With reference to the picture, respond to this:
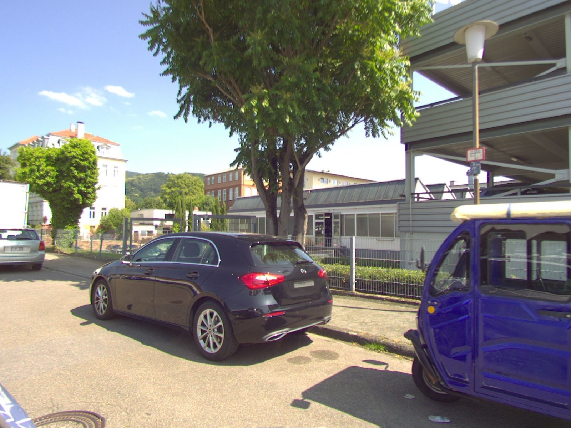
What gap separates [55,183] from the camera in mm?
17085

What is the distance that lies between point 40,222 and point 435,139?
2435 inches

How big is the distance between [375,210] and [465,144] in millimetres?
18445

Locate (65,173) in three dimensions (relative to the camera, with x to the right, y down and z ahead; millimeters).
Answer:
(-10564, -1882, 16824)

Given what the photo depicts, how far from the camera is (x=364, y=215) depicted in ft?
101

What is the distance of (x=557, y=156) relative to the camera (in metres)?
12.9

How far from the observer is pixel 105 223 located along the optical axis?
199 ft

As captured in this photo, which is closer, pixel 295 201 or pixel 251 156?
pixel 251 156

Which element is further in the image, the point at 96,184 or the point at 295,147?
the point at 96,184

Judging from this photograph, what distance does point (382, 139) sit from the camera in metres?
10.7

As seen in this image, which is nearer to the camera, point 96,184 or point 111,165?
point 96,184

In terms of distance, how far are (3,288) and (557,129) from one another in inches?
618

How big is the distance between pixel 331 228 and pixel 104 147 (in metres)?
50.7

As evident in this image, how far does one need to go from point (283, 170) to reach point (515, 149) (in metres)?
8.80

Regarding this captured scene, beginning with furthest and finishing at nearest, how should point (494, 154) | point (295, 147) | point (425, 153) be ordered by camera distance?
point (494, 154)
point (425, 153)
point (295, 147)

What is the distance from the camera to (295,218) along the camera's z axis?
39.1 ft

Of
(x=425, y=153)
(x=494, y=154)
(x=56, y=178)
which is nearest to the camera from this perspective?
(x=425, y=153)

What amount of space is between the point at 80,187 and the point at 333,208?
2208 cm

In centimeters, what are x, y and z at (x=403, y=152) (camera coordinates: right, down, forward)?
(429, -217, 1301)

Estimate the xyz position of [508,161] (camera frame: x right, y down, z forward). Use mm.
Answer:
(9497, -2171, 15384)

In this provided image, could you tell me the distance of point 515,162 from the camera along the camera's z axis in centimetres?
1542

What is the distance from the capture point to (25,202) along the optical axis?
15202 mm

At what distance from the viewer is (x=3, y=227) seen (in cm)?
1459
